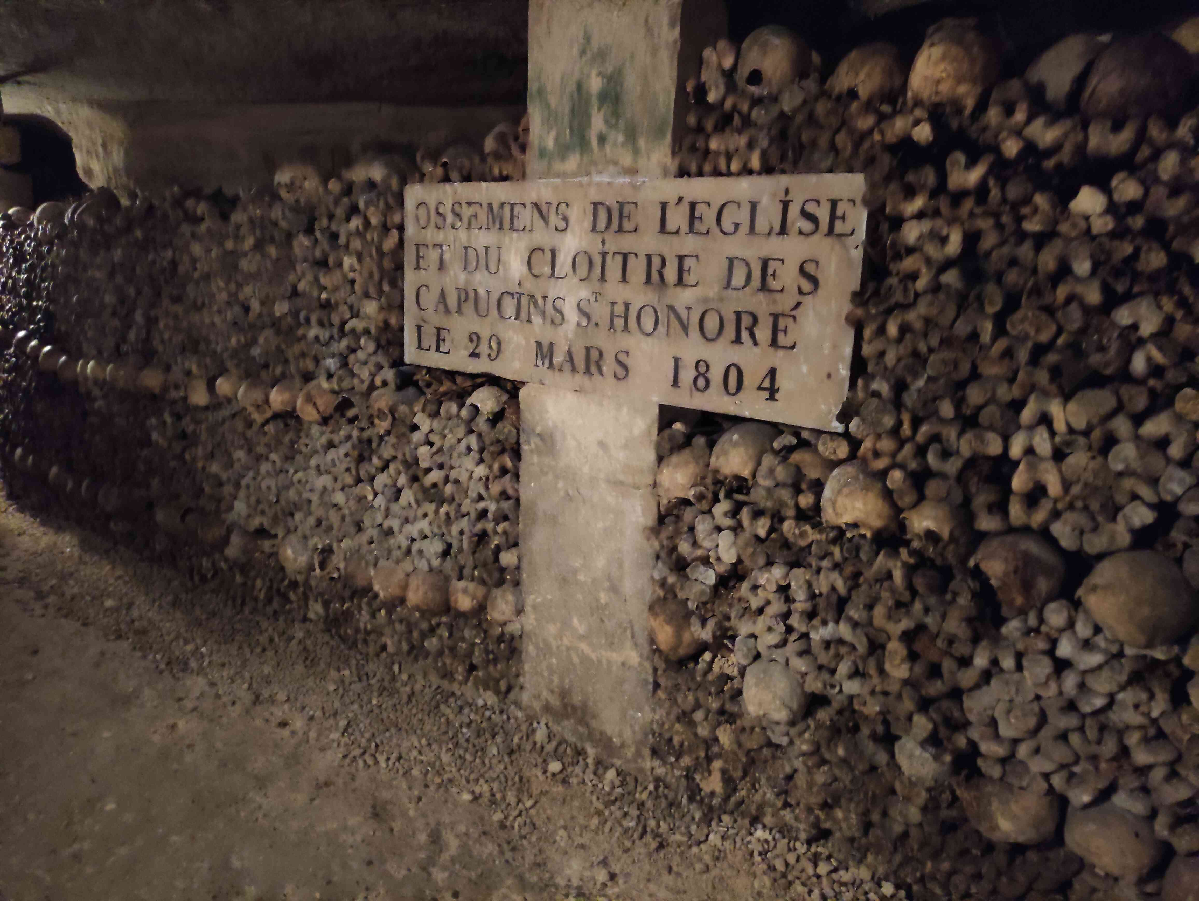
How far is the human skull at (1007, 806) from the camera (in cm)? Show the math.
Endpoints: (957, 792), (1058, 821)
Physical span ≈ 17.6 cm
Span in the image = √((1058 − 957)² + (821 − 792)²) = 105 px
Focal length ≈ 870 px
Distance = focal length × physical span / span in the image = 870 × 17.6 / 105 = 145.8 cm
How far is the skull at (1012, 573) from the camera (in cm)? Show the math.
Endpoints: (993, 536), (1041, 605)
Physical span ≈ 13.8 cm
Span in the image = √((1041 − 993)² + (605 − 536)²) = 84 px
Distance = focal length × physical span / span in the image = 870 × 13.8 / 84 = 142.9 cm
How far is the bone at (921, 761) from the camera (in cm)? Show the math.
Endpoints: (895, 743), (945, 776)
Physical span ≈ 10.6 cm
Span in the image = √((945 − 895)² + (776 − 743)²) = 60 px
Distance = focal length × physical span / span in the image = 870 × 10.6 / 60 = 153.7 cm
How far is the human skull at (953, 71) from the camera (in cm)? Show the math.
Endpoints: (966, 18), (966, 112)
Physical span ≈ 15.6 cm
Span in the image = 112 − 18 = 94 px
Distance = focal length × physical span / span in the image = 870 × 15.6 / 94 = 144.4 cm
